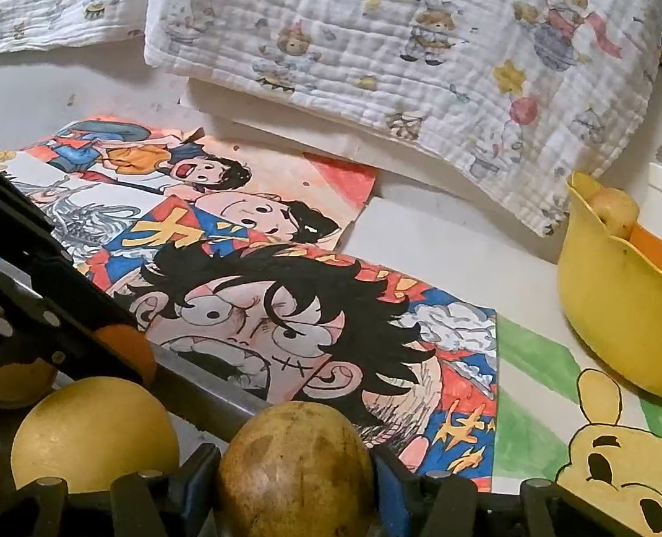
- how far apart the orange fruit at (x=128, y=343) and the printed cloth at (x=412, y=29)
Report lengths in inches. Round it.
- About 14 inches.
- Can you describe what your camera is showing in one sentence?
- Round yellowish fruits sit near a dark gripper, with colourful cartoon drawings, a yellow container and a white printed cloth on the pale surface beyond.
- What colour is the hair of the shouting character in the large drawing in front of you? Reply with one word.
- Black
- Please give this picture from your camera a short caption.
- Fruit and cartoon drawings by a gripper
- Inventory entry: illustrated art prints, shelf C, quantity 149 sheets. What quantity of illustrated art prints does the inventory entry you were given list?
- The entry lists 149 sheets.
